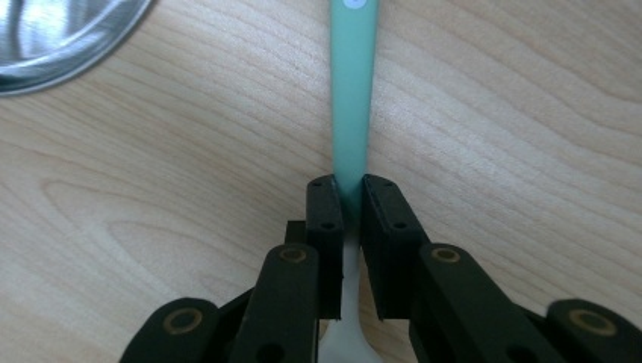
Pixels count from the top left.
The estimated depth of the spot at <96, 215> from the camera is 12.2 cm.
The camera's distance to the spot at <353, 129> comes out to 8.9 cm.
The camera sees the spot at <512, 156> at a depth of 11.3 cm.
